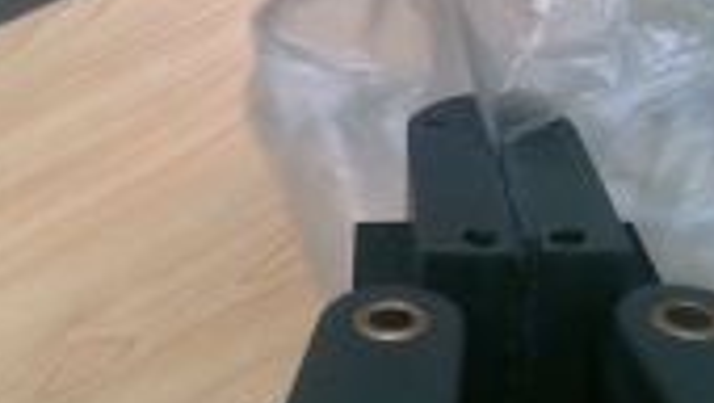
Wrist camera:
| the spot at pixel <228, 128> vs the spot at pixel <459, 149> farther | spot at pixel <228, 128> |
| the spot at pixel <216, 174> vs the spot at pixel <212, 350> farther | spot at pixel <216, 174> |
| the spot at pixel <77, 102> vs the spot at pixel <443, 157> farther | spot at pixel <77, 102> |
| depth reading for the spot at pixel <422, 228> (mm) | 86 |
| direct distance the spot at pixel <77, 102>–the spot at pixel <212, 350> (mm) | 134 |
